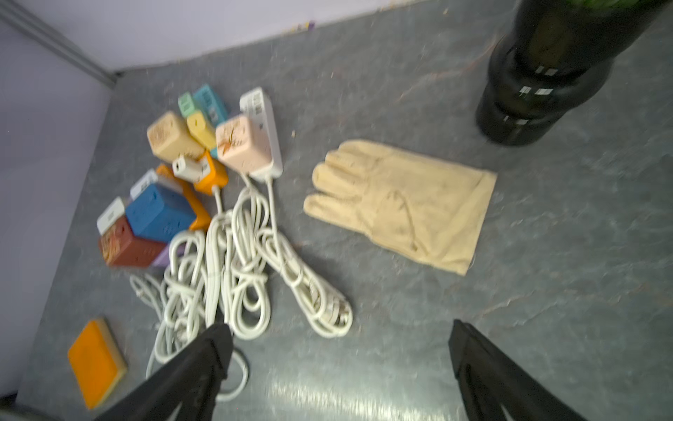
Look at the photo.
1. I'm about to grab the cream glove. How wide is it? Roughly is fine.
It's about 5 inches across.
2. how long the cream glove in real life
Roughly is fine.
around 10 inches
3. How far into the scene is the red cube socket, counting from the camera? Roughly is fine.
Around 13 inches.
